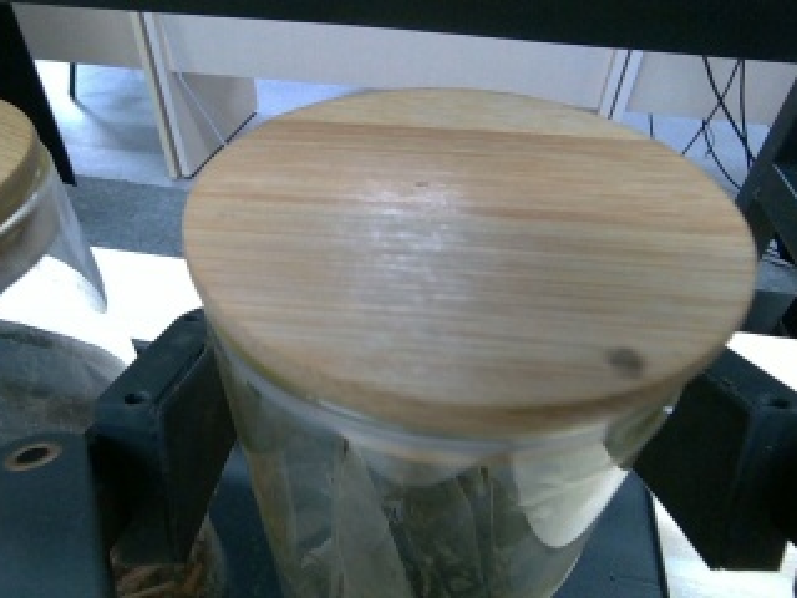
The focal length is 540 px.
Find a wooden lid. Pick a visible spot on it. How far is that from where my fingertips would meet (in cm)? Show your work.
Where the fingertips would meet: at (415, 341), depth ≈ 11.2 cm
Wooden lid: at (471, 260), depth ≈ 5.0 cm
Ahead = object depth - fingertip depth = 5.0 - 11.2 = -6.2 cm
Right of the fingertips ≈ 0.0 cm
Down from the fingertips ≈ -1.2 cm
Distance = sqrt(ahead^2 + right^2 + down^2) = sqrt((-6.2)^2 + 0.0^2 + (-1.2)^2) = 6.3 cm
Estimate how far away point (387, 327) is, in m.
0.04
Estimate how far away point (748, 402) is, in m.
0.07
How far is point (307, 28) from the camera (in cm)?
133.9
